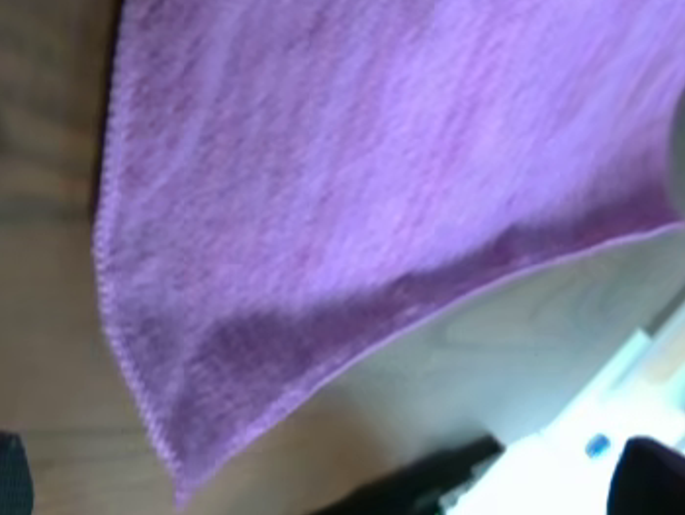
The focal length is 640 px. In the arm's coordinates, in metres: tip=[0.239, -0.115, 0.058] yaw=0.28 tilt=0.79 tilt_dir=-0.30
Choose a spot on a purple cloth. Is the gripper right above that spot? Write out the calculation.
Purple cloth: at (411, 51)
Going straight down, the gripper lands at: (93, 210)
Error right in the image: about 0.090 m
Error up in the image: about 0.001 m
Image right, in the arm's axes = (cos(yaw), sin(yaw)) = (cos(0.28), sin(0.28)) = (0.961, 0.276)
Image up, in the arm's axes = (-sin(yaw), cos(yaw)) = (-0.276, 0.961)
Move = error right * image right + error up * image up = 0.090 * (0.961, 0.276) + 0.001 * (-0.276, 0.961) = (0.086, 0.026) m
Goal = tip + move = (0.239, -0.115) + (0.086, 0.026) = (0.325, -0.089) m
Distance to move = sqrt(0.086^2 + 0.026^2) = 0.090 m
Lined up (within 0.02 m)? 0.090 >= 0.02, so no
